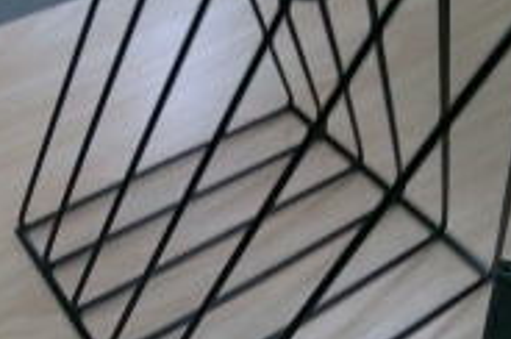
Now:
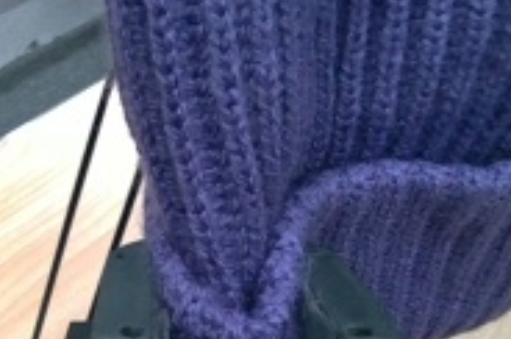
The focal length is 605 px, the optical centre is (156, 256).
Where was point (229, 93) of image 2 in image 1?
moved
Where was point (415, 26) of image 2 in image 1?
out of view
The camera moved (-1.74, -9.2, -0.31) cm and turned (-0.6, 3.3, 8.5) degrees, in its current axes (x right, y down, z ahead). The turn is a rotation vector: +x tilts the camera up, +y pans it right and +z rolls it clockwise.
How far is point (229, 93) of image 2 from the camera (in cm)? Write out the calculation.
Match in image 1: it moved, so can't triangulate
Depth by eye ≈ 6.7 cm
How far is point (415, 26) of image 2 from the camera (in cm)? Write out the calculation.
Match in image 1: out of view, so can't triangulate
Depth by eye ≈ 7.9 cm
